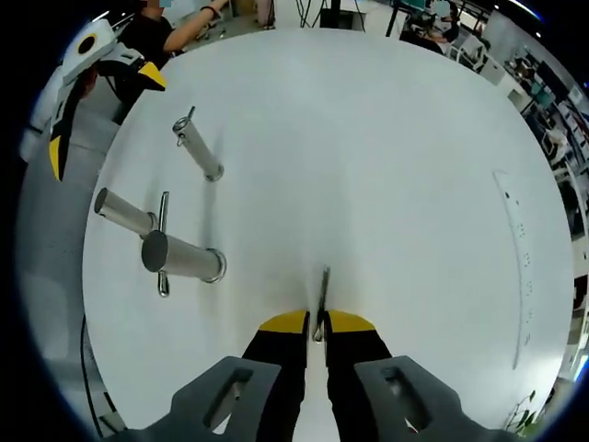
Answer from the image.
How far off is point (352, 195) from whoever took this picture? In cm, please.
Answer:
about 14.6 centimeters
Depth of point (442, 153) from the viewer? In cm, please.
Answer:
about 16.5 centimeters
What's the depth of point (260, 80) in this frame? In cm, please.
Answer:
about 19.5 centimeters
Which of point (415, 116) and point (441, 245) is at the front, depth-wise?
Answer:
point (441, 245)
From the camera, how far is point (360, 115)? In cm, please.
Answer:
about 17.4 centimeters
Checking: how far is point (378, 85) from my camera right now? In cm, please.
Answer:
about 19.8 centimeters
